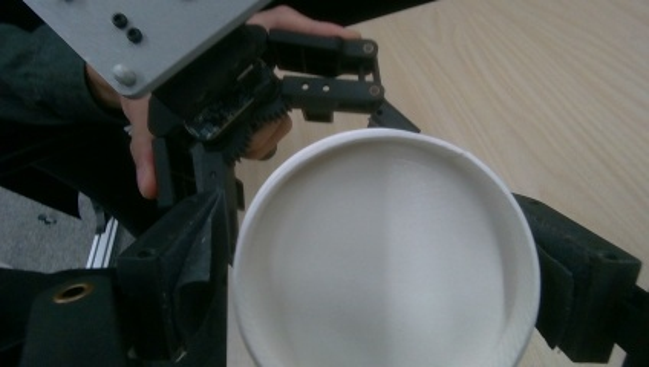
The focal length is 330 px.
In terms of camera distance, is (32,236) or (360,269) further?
(32,236)

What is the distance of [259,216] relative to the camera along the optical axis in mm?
73

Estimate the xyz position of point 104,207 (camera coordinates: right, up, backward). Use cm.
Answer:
(-27.7, -3.1, -41.8)

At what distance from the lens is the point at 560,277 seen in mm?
68

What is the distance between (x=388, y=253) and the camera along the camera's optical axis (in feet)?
0.25

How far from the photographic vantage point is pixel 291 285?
0.08 metres

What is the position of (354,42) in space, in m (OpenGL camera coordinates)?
(0.015, 0.070, -0.165)

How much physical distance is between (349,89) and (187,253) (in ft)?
0.38

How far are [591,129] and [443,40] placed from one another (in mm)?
166

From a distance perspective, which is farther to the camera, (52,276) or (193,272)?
(52,276)

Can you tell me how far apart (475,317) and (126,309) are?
7.2 centimetres

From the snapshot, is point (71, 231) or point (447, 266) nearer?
point (447, 266)

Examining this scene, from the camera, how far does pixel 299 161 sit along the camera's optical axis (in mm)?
73

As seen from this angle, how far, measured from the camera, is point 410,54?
349 mm

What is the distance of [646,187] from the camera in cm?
22.0

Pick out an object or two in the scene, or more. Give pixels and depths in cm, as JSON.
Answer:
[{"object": "cup", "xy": [383, 253], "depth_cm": 7.6}]

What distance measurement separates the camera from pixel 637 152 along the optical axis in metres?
0.23

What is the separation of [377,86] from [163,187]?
11.1 cm
